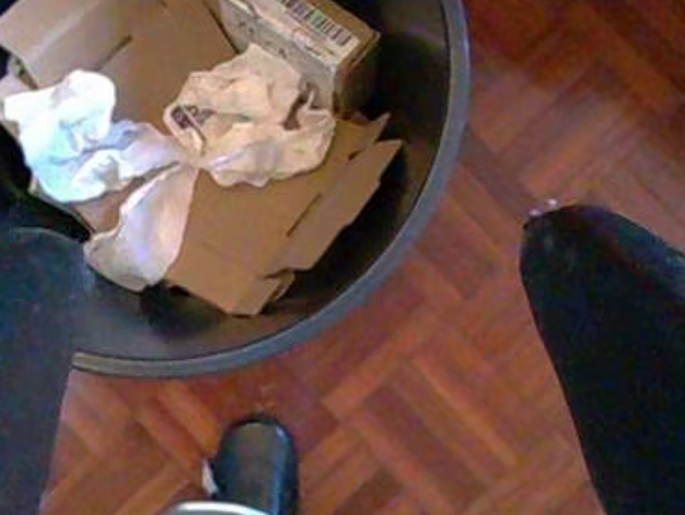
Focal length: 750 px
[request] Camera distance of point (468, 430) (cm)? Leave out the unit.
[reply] 64.0
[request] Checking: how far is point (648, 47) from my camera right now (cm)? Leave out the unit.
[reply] 64.9
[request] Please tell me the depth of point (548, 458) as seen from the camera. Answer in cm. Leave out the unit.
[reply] 64.2
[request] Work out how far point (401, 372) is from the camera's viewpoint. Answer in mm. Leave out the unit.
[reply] 638
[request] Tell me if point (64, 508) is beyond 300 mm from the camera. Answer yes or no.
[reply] yes
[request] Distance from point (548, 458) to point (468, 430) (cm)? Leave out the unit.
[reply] 6.9
